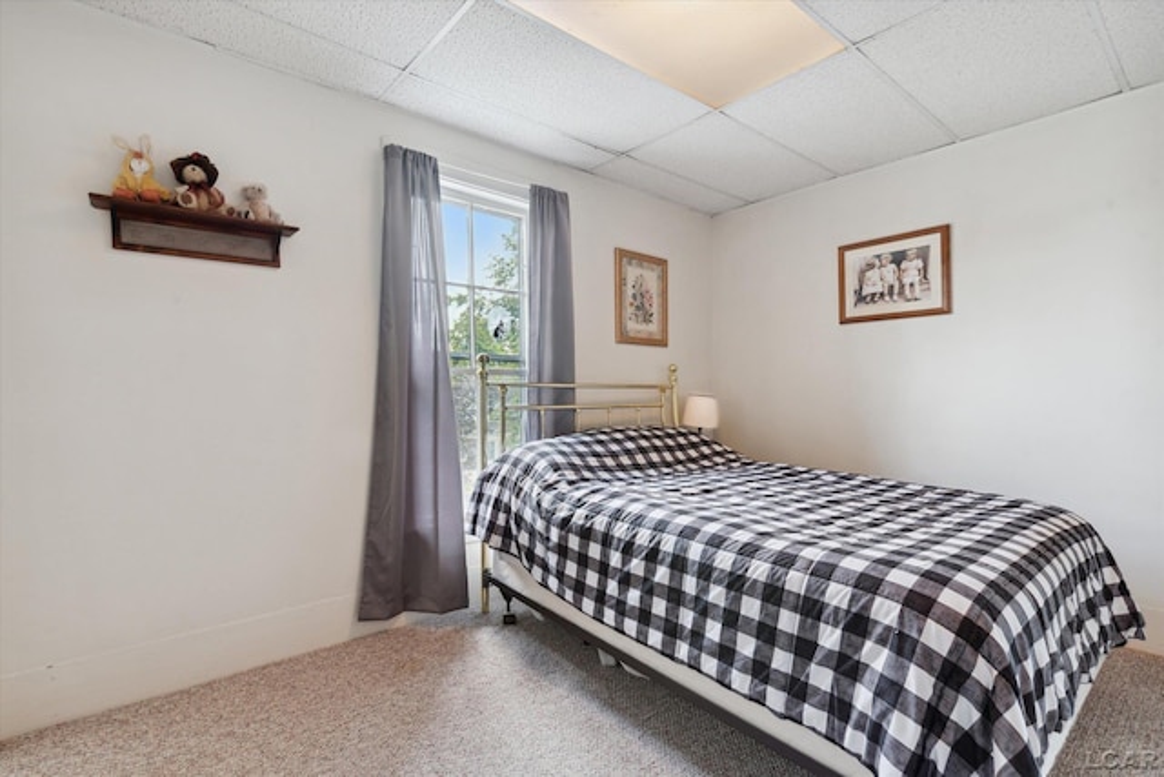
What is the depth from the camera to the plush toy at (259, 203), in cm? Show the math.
Edge pixels: (251, 183), (272, 223)
Actual size across the view ≈ 17.6 cm
Apparent size = sqrt((272 - 251)^2 + (223 - 183)^2) = 45 px
Focal length ≈ 550 px
Distance from the camera = focal length * actual size / apparent size = 550 * 17.6 / 45 = 215.1 cm
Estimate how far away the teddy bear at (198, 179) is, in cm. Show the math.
Edge pixels: (198, 152), (198, 210)
Actual size across the view ≈ 21.5 cm
Apparent size = 210 - 152 = 58 px
Distance from the camera = focal length * actual size / apparent size = 550 * 21.5 / 58 = 203.9 cm
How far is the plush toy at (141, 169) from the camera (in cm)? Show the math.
Edge pixels: (142, 135), (143, 201)
Actual size across the view ≈ 23.3 cm
Apparent size = sqrt((143 - 142)^2 + (201 - 135)^2) = 66 px
Distance from the camera = focal length * actual size / apparent size = 550 * 23.3 / 66 = 194.2 cm
